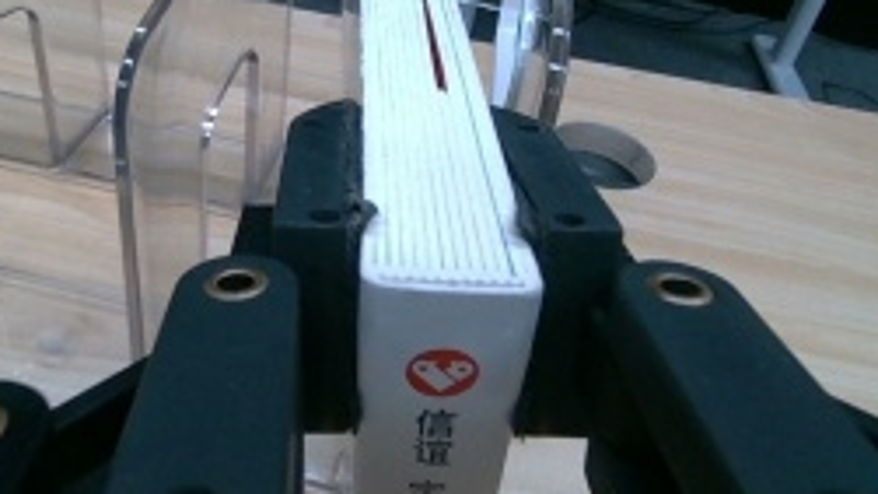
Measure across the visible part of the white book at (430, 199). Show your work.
Physical span ≈ 1.6 cm
Opposite edges: (363, 199), (514, 199)
Apparent span = 514 − 363 = 151 px
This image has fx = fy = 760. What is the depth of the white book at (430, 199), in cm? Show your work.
Depth = focal length × physical span ÷ apparent span = 760 × 1.6 ÷ 151 = 8.1 cm
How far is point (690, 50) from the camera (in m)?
1.821
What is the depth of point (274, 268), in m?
0.074
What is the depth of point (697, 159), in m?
0.350
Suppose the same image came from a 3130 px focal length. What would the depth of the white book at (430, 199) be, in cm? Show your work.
Depth = focal length × physical span ÷ apparent span = 3130 × 1.6 ÷ 151 = 33.2 cm
